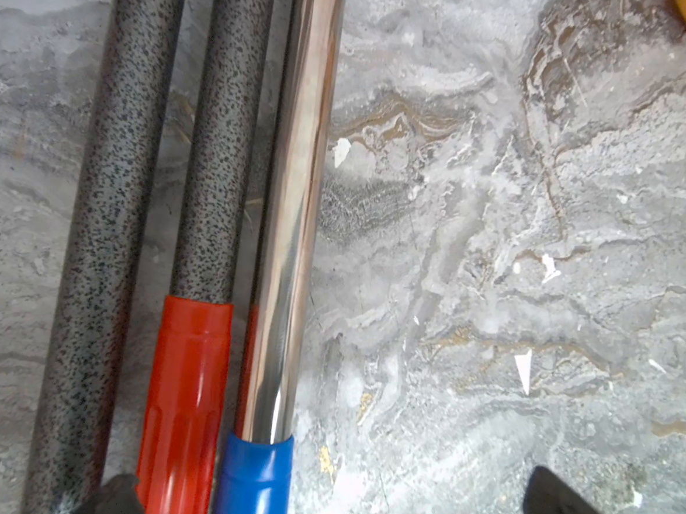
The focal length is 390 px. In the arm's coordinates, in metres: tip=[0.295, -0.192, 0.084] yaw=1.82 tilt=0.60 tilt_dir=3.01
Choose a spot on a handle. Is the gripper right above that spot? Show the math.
Handle: at (252, 495)
Where the gripper would land: (297, 424)
Offset right in the picture ≈ -0.016 m
Offset up in the picture ≈ -0.020 m
Picture right, in the arm's axes = (cos(yaw), sin(yaw)) = (cos(1.82), sin(1.82)) = (-0.247, 0.969)
Picture up, in the arm's axes = (-sin(yaw), cos(yaw)) = (-0.969, -0.247)
Move = offset right * picture right + offset up * picture up = -0.016 * (-0.247, 0.969) + (-0.020) * (-0.969, -0.247) = (0.023, -0.011) m
Goal = tip + move = (0.295, -0.192) + (0.023, -0.011) = (0.318, -0.203) m
Distance to move = sqrt(0.023^2 + (-0.011)^2) = 0.025 m
Lined up (within 0.02 m)? 0.025 >= 0.02, so no
